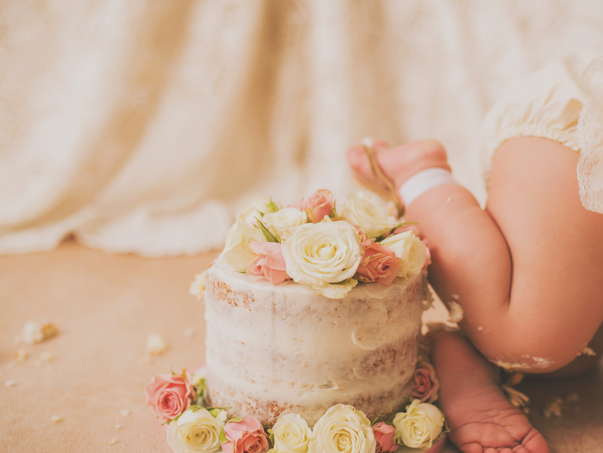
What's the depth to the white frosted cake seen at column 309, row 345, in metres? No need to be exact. 0.42
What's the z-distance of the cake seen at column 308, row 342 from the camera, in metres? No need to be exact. 0.42
